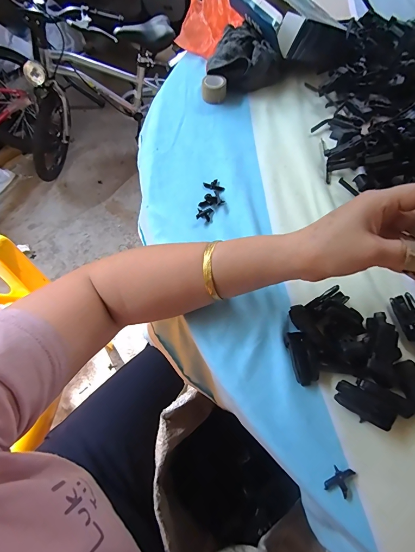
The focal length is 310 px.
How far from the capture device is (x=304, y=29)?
43.8 cm

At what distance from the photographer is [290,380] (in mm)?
283

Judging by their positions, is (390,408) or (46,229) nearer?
(390,408)

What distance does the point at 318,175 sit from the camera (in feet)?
1.319

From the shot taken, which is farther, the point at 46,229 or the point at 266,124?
the point at 46,229

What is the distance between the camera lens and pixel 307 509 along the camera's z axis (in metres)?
0.339

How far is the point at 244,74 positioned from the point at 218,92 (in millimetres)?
45

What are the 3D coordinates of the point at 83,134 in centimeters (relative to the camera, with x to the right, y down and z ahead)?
(-73.2, -84.2, 181.3)

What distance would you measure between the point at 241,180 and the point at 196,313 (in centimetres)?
19.3

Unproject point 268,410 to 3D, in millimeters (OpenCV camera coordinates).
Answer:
(54, 121, 273)

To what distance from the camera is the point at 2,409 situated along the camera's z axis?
19.2cm

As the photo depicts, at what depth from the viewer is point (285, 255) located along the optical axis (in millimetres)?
243

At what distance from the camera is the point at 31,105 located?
164.1cm

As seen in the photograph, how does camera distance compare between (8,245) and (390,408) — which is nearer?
(390,408)

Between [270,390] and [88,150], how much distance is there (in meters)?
1.832

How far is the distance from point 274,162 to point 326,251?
231mm

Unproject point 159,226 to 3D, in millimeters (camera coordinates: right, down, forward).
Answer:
(-58, -60, 371)

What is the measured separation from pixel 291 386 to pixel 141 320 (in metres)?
0.156

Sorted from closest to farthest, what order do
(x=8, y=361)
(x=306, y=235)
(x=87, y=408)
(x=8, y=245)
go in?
(x=8, y=361), (x=306, y=235), (x=87, y=408), (x=8, y=245)

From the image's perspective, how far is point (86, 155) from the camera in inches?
68.08

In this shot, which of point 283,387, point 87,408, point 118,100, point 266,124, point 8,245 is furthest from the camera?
point 118,100

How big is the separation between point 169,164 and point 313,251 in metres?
0.269

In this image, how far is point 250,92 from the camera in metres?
0.487
